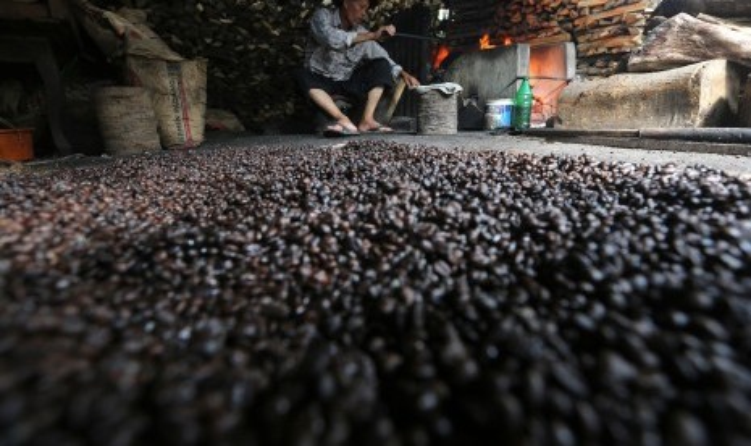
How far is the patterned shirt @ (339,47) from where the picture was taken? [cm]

About 347 cm.

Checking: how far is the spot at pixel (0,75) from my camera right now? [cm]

About 333 cm.

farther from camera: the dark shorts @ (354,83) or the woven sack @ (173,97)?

The dark shorts.

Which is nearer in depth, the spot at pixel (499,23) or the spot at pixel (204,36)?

The spot at pixel (204,36).

